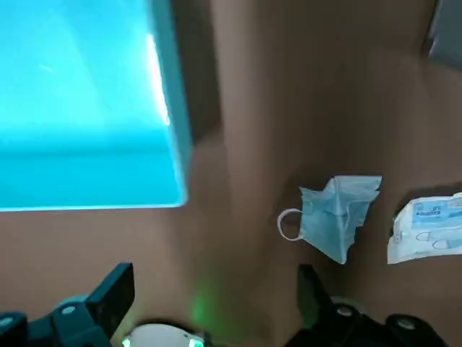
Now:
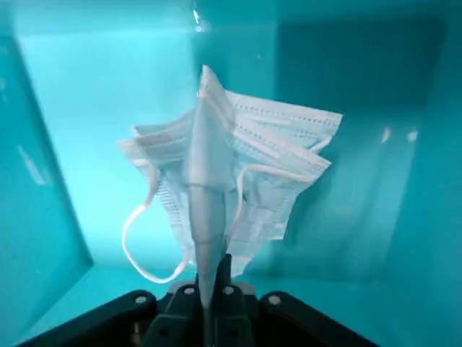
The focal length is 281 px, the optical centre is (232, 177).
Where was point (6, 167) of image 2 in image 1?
out of view
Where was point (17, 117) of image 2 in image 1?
out of view
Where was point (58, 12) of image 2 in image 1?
out of view
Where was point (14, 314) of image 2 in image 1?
out of view
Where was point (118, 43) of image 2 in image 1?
out of view
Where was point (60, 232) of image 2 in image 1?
out of view
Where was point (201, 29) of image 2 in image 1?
out of view
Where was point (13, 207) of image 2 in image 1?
out of view
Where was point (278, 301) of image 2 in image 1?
on the gripper
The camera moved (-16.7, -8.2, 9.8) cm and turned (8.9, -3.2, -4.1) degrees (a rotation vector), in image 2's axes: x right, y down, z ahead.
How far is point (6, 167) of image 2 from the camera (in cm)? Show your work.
In image 1: out of view, so can't triangulate
Estimated depth ≈ 20.5 cm
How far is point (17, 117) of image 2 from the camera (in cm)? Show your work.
In image 1: out of view, so can't triangulate
Estimated depth ≈ 21.0 cm
